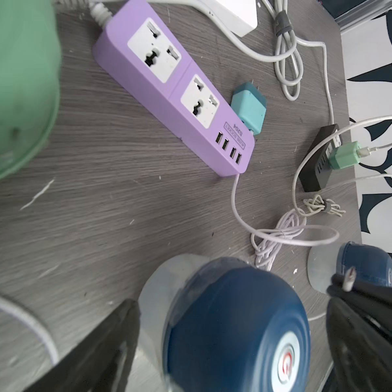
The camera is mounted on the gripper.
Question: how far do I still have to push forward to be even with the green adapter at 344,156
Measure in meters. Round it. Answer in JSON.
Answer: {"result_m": 0.30}

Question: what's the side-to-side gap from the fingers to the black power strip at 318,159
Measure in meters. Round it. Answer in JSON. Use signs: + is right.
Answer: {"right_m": 0.16}

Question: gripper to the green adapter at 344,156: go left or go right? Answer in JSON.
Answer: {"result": "right"}

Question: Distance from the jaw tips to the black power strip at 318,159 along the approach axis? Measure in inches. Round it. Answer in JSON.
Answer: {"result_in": 12}

